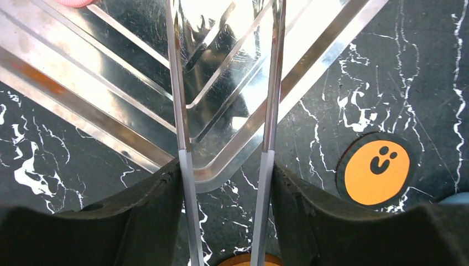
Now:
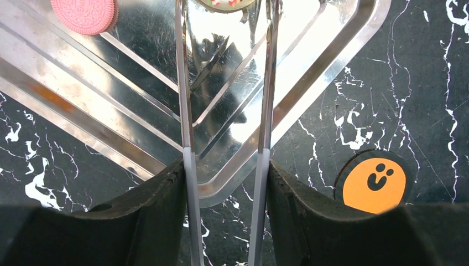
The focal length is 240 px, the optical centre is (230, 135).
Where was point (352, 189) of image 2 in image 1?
[354, 173]
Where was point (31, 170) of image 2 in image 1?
[19, 155]
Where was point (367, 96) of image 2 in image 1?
[372, 75]
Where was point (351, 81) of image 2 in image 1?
[356, 58]
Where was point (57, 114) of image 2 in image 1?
[44, 95]
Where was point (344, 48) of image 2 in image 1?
[350, 22]
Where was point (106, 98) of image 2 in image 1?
[96, 78]
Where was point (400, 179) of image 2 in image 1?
[403, 163]
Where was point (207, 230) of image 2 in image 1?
[205, 216]
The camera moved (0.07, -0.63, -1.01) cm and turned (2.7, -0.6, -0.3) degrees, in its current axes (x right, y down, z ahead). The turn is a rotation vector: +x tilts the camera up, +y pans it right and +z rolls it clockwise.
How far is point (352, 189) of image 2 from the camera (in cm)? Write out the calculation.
In image 1: (354, 173)
Lens distortion: small
With the camera's turn undone = (354, 173) rotated by (-2.7, 0.6, 0.3) degrees = (358, 186)
Disparity in x = 358 - 352 = 6 px, too small to triangulate
Estimated depth ≈ 24.4 cm
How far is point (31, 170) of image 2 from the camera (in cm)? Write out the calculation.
In image 1: (19, 155)
Lens distortion: small
With the camera's turn undone = (19, 155) rotated by (-2.7, 0.6, 0.3) degrees = (22, 165)
Disparity in x = 22 - 31 = -9 px, too small to triangulate
Estimated depth ≈ 22.8 cm
